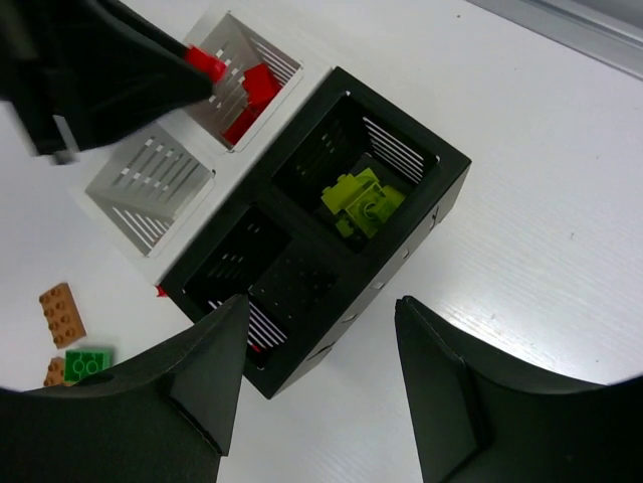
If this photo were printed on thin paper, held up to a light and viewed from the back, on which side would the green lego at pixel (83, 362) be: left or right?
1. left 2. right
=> 2. right
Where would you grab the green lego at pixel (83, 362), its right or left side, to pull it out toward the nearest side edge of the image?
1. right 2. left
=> 2. left
